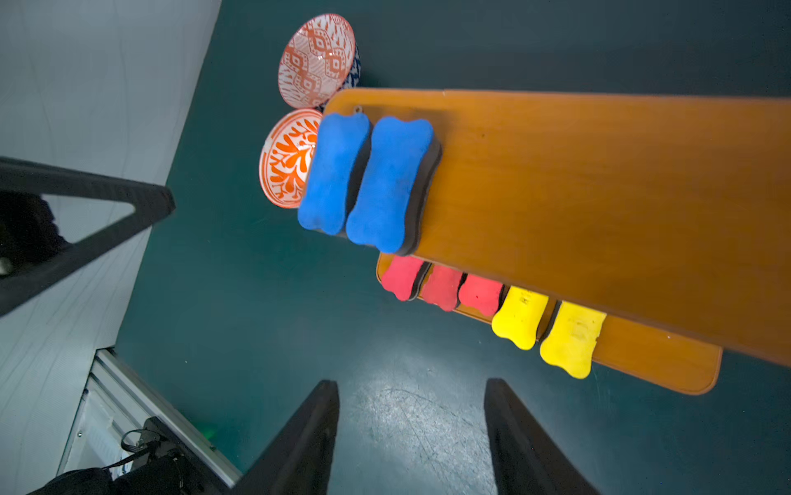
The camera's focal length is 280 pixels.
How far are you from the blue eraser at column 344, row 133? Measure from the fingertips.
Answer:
0.144 meters.
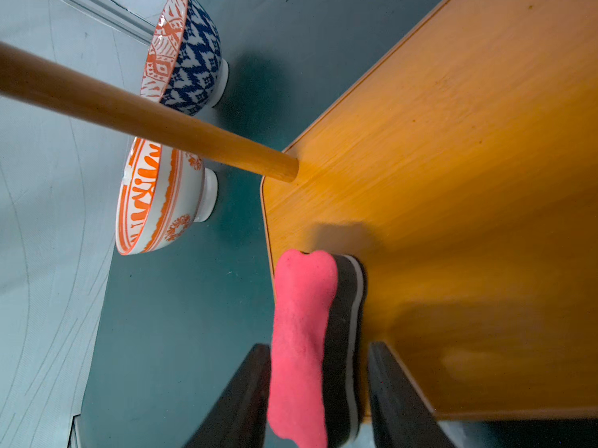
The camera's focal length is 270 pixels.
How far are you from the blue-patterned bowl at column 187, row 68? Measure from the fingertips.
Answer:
0.230 meters.
